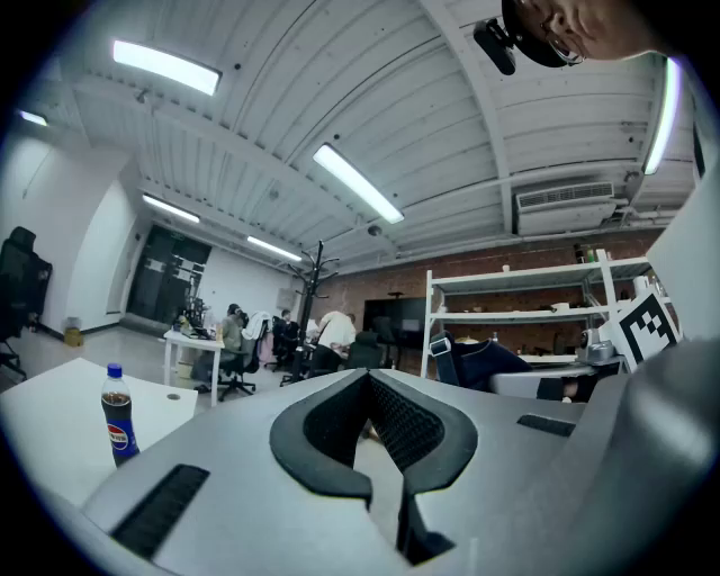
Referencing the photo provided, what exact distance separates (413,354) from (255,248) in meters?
4.380

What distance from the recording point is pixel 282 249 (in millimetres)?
3428

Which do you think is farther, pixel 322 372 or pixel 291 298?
pixel 291 298

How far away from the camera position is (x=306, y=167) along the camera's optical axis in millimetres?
1782

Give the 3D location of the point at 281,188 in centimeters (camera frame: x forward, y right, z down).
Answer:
(215.7, -120.1, -144.9)

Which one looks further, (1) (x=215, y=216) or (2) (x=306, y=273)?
(2) (x=306, y=273)

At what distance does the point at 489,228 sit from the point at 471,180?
1.124 m

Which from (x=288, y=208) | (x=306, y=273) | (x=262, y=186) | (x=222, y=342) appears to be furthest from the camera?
(x=306, y=273)

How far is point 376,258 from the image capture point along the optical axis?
3843 mm

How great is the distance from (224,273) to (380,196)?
15.545 feet

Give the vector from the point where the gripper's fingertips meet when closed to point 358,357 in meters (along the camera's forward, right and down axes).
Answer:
(1.835, -0.070, 0.793)

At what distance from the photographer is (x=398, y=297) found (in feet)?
9.650

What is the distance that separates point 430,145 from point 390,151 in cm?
40.6

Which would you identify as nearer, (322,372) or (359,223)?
(322,372)

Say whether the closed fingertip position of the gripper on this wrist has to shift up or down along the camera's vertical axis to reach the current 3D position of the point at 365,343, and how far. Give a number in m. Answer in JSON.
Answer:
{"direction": "down", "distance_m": 0.630}

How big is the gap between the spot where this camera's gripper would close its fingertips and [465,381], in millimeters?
135

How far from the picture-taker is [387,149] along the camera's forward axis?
4.805ft

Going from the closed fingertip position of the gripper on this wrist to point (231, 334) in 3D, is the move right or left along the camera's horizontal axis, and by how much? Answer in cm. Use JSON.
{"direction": "left", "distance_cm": 182.7}

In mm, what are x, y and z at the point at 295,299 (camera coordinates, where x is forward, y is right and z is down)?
(5332, -2233, 431)

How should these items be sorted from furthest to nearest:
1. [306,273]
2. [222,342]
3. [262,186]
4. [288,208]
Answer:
[306,273] → [288,208] → [262,186] → [222,342]

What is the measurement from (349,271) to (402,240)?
60.73 inches

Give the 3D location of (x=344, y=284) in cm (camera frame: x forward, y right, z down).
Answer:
(422.7, -46.8, -6.6)

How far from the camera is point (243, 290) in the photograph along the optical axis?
4.330 meters

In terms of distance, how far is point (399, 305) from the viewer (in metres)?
2.668

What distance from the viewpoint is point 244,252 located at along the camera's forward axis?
4212 mm

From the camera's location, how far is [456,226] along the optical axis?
2.500 meters

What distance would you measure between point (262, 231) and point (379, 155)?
299.7cm
